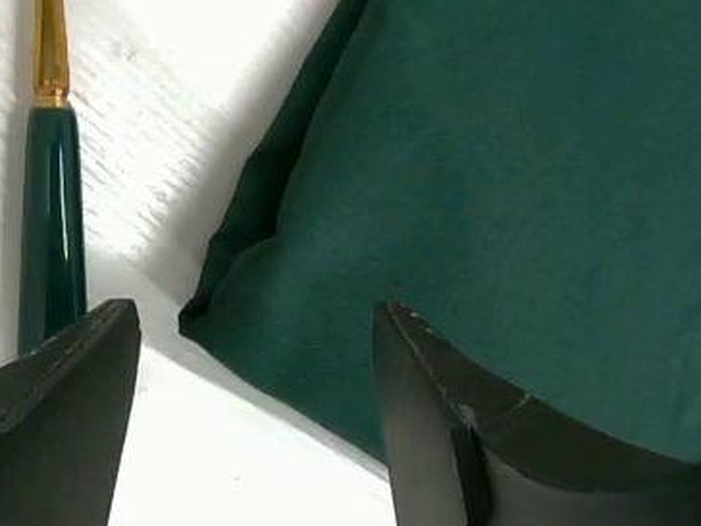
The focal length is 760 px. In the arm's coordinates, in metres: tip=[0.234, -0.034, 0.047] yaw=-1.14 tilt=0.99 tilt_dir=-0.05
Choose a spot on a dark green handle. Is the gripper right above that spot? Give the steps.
Dark green handle: at (52, 234)
Going straight down, the gripper lands at: (175, 287)
Offset right in the picture: about -0.032 m
Offset up in the picture: about 0.015 m
Picture right, in the arm's axes = (cos(yaw), sin(yaw)) = (cos(-1.14), sin(-1.14)) = (0.418, -0.909)
Picture up, in the arm's axes = (-sin(yaw), cos(yaw)) = (0.909, 0.418)
Move = offset right * picture right + offset up * picture up = -0.032 * (0.418, -0.909) + 0.015 * (0.909, 0.418) = (0.000, 0.035) m
Goal = tip + move = (0.234, -0.034) + (0.000, 0.035) = (0.234, 0.001) m
Length of the move = sqrt(0.000^2 + 0.035^2) = 0.035 m
Lined up (within 0.02 m)? 0.035 >= 0.02, so no
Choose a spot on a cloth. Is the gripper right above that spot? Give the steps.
Cloth: at (592, 120)
Going straight down, the gripper lands at: (175, 287)
Offset right in the picture: about 0.160 m
Offset up in the picture: about 0.047 m
Picture right, in the arm's axes = (cos(yaw), sin(yaw)) = (cos(-1.14), sin(-1.14)) = (0.418, -0.909)
Picture up, in the arm's axes = (-sin(yaw), cos(yaw)) = (0.909, 0.418)
Move = offset right * picture right + offset up * picture up = 0.160 * (0.418, -0.909) + 0.047 * (0.909, 0.418) = (0.110, -0.126) m
Goal = tip + move = (0.234, -0.034) + (0.110, -0.126) = (0.344, -0.160) m
Length of the move = sqrt(0.110^2 + (-0.126)^2) = 0.167 m
Lined up (within 0.02 m)? 0.167 >= 0.02, so no
